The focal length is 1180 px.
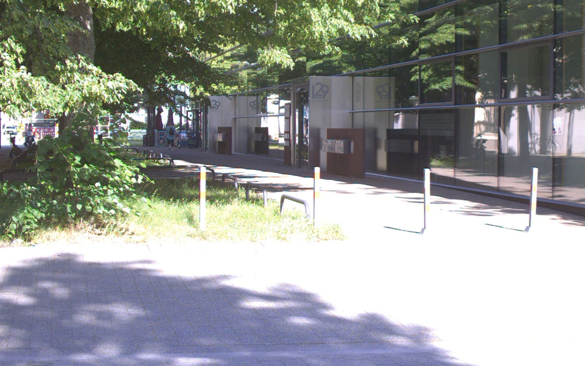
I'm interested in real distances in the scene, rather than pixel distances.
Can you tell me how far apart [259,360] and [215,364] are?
1.76 feet

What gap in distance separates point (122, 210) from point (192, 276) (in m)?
2.58

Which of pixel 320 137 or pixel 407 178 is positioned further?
pixel 320 137

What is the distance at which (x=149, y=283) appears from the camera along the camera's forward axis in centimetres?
1190

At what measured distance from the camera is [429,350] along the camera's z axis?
30.4ft

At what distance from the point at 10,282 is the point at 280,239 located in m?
4.59

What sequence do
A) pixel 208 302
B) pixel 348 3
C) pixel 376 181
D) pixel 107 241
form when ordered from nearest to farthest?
pixel 208 302 → pixel 107 241 → pixel 348 3 → pixel 376 181

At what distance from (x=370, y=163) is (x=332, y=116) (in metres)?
4.53

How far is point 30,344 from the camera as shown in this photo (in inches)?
354

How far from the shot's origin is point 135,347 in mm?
9021

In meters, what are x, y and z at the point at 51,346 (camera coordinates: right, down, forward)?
(-1.84, 1.24, 9.01)

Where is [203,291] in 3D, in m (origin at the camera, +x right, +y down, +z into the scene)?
(-0.87, 1.05, 11.55)

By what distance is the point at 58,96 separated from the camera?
13050 millimetres

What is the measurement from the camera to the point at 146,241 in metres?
14.9

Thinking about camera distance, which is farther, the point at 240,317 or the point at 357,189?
the point at 357,189

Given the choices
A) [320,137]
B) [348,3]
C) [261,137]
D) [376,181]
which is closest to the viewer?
[348,3]

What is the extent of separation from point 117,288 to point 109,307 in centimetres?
101

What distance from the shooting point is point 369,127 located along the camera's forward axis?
110 ft

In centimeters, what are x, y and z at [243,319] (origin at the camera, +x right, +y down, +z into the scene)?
(-42, 117, 1019)

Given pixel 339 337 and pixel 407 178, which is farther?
pixel 407 178

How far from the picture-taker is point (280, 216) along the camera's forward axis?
60.2 feet

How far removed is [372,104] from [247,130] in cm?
2276

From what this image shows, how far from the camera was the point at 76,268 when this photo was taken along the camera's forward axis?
42.2ft
